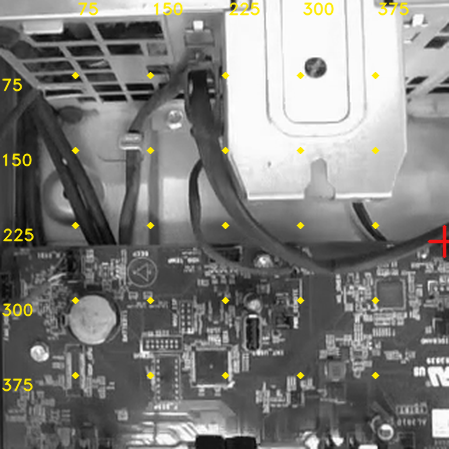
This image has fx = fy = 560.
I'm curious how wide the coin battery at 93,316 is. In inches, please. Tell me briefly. The real-world width of the coin battery at 93,316 is close to 0.9 inches.
